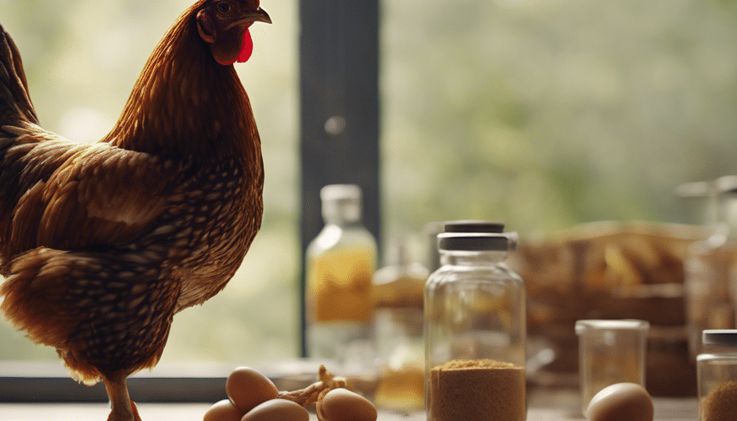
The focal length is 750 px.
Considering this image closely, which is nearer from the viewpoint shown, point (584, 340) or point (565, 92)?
point (584, 340)

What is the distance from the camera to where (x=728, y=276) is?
1297 mm

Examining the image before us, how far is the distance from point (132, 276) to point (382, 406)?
624 millimetres

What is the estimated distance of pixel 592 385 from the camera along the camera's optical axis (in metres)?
1.15

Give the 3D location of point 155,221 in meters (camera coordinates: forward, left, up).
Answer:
(0.80, 0.23, -0.01)

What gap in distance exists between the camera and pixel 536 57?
5.46ft

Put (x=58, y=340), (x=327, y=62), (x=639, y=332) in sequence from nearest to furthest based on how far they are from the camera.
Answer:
(x=58, y=340) → (x=639, y=332) → (x=327, y=62)

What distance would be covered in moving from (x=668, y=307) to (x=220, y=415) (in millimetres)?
858

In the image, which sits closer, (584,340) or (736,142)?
(584,340)

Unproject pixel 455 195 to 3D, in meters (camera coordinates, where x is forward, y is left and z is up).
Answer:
(1.64, -0.19, 0.03)

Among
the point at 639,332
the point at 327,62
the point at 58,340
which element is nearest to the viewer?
the point at 58,340

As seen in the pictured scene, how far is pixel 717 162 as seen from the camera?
1702 mm

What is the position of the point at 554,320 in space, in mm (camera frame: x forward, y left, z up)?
(1376, -332, -197)

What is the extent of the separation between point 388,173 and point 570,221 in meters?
0.43

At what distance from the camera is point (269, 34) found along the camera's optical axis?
1554mm

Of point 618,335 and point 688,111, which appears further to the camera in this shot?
point 688,111

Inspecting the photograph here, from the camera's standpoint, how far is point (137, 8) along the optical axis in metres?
1.54

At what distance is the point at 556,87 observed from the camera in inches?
65.9

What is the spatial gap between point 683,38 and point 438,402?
1.14 m

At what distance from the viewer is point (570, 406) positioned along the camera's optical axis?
4.21 ft

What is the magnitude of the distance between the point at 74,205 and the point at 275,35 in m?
0.85

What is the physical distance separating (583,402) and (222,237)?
0.64m

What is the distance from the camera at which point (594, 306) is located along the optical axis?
137cm
